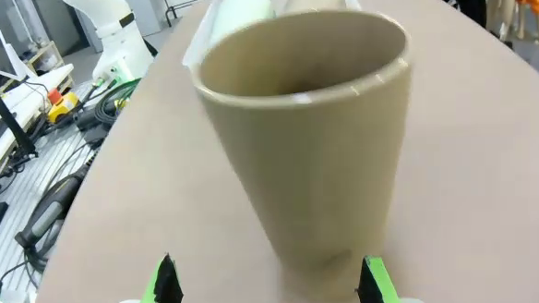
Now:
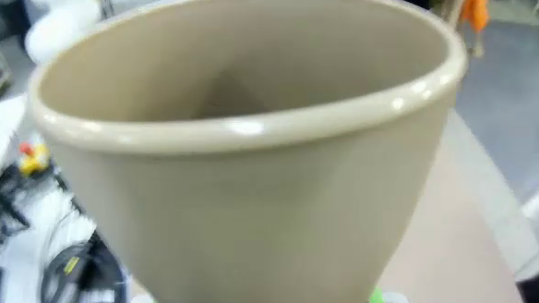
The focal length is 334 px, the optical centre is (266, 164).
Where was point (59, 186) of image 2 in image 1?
[78, 130]
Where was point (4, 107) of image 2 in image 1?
[46, 76]
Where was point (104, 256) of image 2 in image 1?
hidden
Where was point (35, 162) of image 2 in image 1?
[60, 108]
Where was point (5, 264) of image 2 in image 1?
[8, 200]
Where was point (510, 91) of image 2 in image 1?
out of view
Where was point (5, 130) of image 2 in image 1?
[42, 91]
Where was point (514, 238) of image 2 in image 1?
out of view
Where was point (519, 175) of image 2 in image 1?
out of view
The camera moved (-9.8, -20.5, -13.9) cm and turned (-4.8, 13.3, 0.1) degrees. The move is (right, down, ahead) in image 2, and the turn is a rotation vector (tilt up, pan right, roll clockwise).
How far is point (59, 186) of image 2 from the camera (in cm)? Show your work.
Match in image 1: (78, 130)
Lens distortion: too large to triangulate
Estimated depth ≈ 75.3 cm
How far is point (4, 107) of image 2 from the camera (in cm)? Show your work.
Match in image 1: (46, 76)
Lens distortion: too large to triangulate
Estimated depth ≈ 93.8 cm
